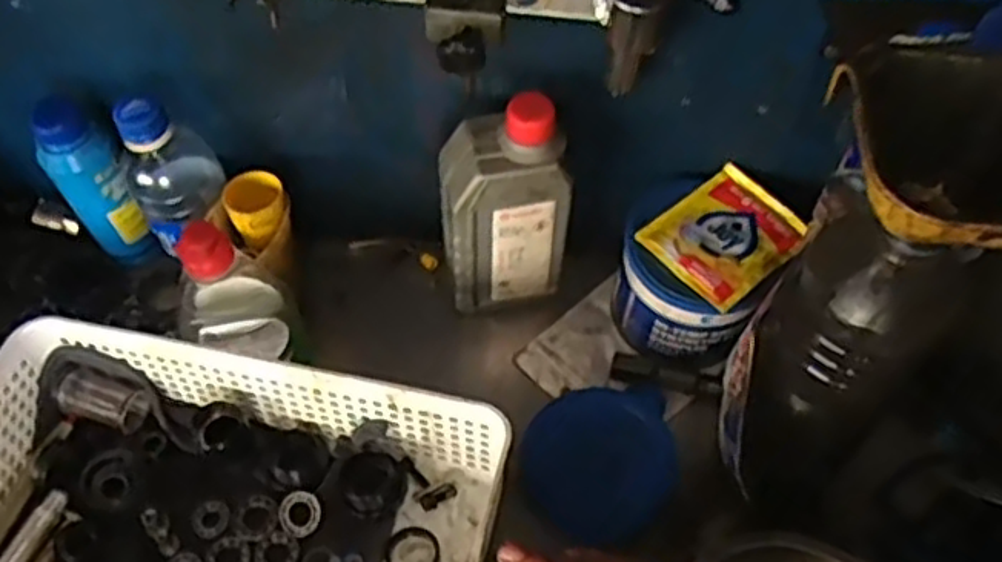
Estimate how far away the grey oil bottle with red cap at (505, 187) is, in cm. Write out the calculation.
Endpoints: (517, 93), (545, 296)
Real size ≈ 13.9 cm
Size in the image = sqrt((545 - 517)^2 + (296 - 93)^2) = 205 px
Focal length ≈ 880 px
Distance from the camera = focal length * real size / size in the image = 880 * 13.9 / 205 = 59.7 cm
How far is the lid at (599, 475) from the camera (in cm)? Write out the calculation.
Endpoints: (598, 387), (599, 546)
Real size ≈ 10.8 cm
Size in the image = sqrt((599 - 598)^2 + (546 - 387)^2) = 159 px
Distance from the camera = focal length * real size / size in the image = 880 * 10.8 / 159 = 59.8 cm
